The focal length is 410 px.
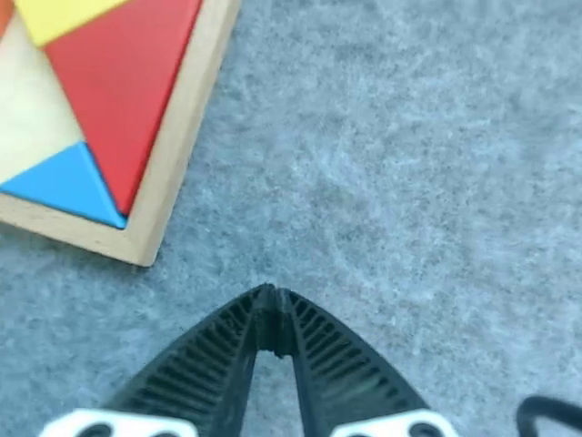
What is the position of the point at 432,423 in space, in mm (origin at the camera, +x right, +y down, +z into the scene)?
(24, 38, 76)

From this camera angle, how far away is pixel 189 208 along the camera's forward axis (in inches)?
5.61

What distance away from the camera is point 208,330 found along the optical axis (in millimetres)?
102

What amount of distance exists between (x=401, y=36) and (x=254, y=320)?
4.34 inches

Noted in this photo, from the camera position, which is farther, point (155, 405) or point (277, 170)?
point (277, 170)

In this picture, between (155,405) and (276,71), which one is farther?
(276,71)

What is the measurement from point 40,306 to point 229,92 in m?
0.10

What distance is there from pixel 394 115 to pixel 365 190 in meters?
0.03

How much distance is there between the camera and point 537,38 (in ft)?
0.47

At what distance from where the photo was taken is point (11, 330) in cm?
13.9

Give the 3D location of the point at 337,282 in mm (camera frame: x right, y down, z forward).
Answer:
(12, 21, 135)

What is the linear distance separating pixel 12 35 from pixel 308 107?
11.7 cm

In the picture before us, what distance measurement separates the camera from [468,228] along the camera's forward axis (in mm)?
136

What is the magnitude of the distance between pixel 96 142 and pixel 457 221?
0.12 m

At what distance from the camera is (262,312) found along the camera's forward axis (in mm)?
111

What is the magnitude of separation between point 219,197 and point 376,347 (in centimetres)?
7.3

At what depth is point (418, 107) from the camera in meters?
0.14

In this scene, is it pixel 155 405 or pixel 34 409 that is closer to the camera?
pixel 155 405

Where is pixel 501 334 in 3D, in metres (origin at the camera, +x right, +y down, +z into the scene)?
(0.063, 0.037, 0.130)

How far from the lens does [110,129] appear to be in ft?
0.45

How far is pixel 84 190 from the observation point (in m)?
0.14
